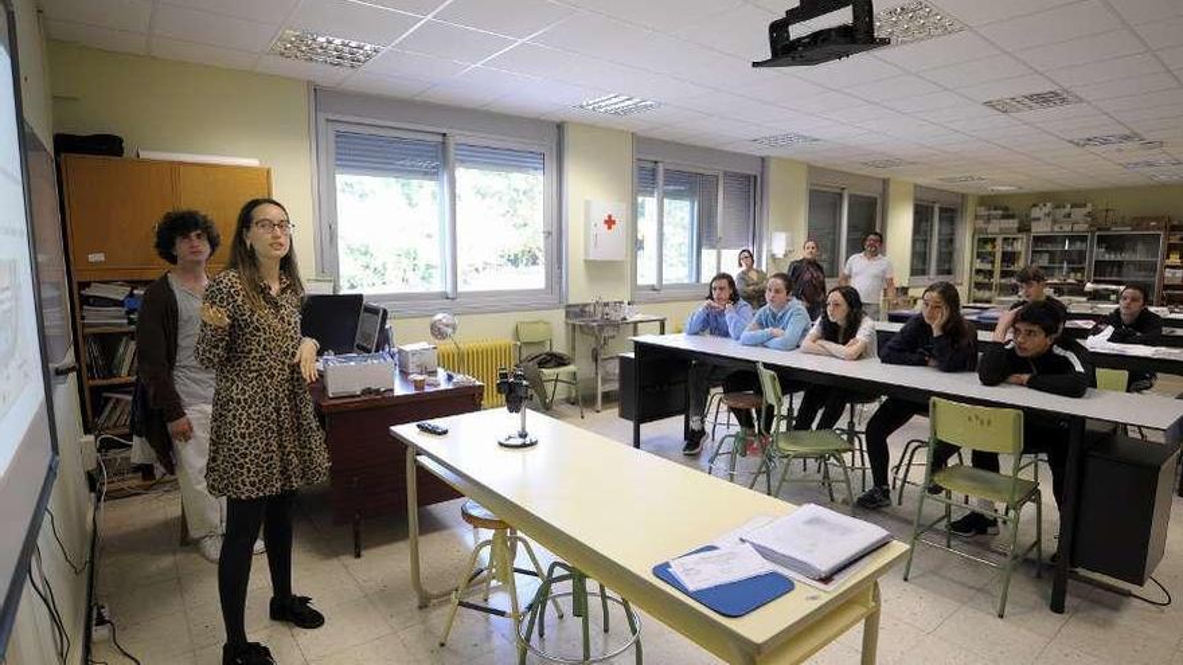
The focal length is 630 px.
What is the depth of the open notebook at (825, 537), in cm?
140.3
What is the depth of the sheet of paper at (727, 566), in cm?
131.8
